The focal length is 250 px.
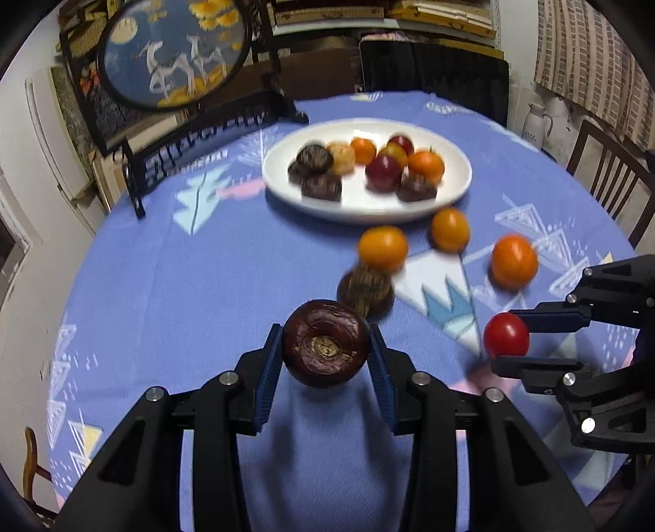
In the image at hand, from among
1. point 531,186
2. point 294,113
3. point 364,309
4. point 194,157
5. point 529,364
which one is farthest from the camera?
point 294,113

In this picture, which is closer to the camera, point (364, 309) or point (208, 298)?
point (364, 309)

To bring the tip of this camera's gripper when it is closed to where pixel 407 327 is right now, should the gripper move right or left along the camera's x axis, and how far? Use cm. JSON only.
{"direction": "right", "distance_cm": 6.0}

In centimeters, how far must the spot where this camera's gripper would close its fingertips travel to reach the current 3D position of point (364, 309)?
4.6

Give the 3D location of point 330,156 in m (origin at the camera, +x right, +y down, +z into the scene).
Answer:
(0.007, -0.125, 0.261)

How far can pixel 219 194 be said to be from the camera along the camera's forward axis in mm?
318

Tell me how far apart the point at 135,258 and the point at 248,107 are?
0.381m

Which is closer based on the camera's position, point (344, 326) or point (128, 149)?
point (344, 326)

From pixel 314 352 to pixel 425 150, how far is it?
25.4cm

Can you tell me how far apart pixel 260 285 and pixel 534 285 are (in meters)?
0.254

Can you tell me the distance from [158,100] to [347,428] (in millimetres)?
530

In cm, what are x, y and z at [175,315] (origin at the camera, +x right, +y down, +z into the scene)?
(-13.8, 4.3, 20.2)

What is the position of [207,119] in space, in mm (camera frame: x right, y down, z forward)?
(-226, -292, 389)

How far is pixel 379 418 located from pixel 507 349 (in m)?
0.087

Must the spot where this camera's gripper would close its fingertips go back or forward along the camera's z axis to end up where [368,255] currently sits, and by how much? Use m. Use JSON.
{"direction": "forward", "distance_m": 0.059}

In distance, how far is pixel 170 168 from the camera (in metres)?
0.395

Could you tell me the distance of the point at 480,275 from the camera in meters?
0.191

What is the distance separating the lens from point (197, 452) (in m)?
0.046

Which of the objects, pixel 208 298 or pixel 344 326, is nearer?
pixel 344 326

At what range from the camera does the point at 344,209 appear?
0.205 meters

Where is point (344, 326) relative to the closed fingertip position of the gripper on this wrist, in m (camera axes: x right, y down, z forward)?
(0.009, -0.010, -0.023)

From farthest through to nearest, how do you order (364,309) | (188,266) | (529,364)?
(188,266)
(364,309)
(529,364)

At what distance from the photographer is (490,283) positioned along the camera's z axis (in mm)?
184

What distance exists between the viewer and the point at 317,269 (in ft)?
0.707

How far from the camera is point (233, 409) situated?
6.6 centimetres

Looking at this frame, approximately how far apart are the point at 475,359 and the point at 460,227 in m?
0.109

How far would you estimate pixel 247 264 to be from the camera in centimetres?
23.0
